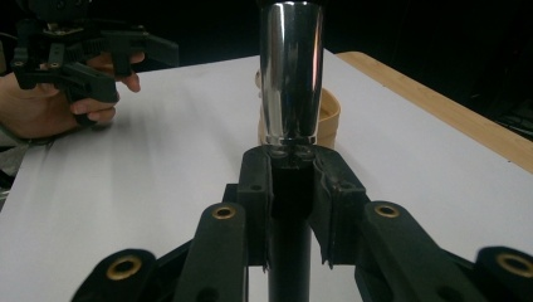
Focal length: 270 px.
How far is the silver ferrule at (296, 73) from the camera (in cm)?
8.2
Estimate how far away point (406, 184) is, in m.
0.277
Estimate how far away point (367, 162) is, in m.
0.302
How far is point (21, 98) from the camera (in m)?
0.273
